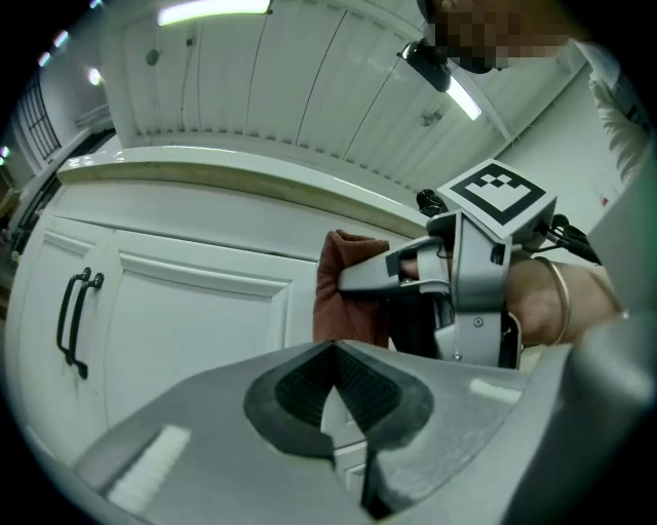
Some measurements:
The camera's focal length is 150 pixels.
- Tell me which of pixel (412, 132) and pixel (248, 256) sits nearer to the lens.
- Pixel (248, 256).
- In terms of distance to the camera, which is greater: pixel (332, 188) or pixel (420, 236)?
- Pixel (420, 236).
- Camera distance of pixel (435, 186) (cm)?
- 219.6 centimeters.
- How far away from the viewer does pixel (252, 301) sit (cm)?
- 15.3 centimeters.
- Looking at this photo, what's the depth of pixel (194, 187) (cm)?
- 17.3 centimeters.
